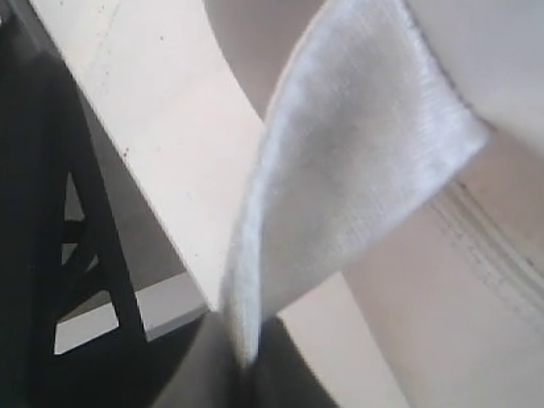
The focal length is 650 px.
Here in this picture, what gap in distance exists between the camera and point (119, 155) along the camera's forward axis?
319 millimetres

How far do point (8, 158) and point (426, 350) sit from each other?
0.790 feet

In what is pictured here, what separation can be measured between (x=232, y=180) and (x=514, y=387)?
0.456 feet

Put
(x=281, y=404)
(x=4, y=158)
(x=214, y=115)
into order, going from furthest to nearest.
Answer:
(x=4, y=158)
(x=214, y=115)
(x=281, y=404)

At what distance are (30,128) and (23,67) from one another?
3.2 cm

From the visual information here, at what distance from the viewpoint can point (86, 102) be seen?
345mm

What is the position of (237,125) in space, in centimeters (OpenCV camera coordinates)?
(-1.6, -3.6, 29.6)

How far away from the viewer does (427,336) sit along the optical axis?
0.772 ft

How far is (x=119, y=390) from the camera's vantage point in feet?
1.522

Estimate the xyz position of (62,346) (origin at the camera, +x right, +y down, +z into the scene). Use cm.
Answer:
(-15.4, 10.5, 47.3)

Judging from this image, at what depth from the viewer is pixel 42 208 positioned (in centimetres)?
36.5

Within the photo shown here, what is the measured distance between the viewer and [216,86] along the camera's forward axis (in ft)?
0.997

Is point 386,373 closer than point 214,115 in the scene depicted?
Yes

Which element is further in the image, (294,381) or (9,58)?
(9,58)

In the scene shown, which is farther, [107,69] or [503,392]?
[107,69]

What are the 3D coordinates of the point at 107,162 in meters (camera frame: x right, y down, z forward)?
(-0.085, -0.021, 0.331)

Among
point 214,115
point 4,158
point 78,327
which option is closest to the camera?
point 214,115

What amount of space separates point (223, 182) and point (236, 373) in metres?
0.200

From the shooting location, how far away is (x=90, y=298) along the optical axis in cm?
47.0

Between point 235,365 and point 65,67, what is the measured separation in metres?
0.280

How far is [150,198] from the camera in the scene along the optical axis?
30.5 centimetres

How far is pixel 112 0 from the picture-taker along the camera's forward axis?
335mm

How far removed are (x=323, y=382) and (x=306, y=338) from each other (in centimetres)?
1.8
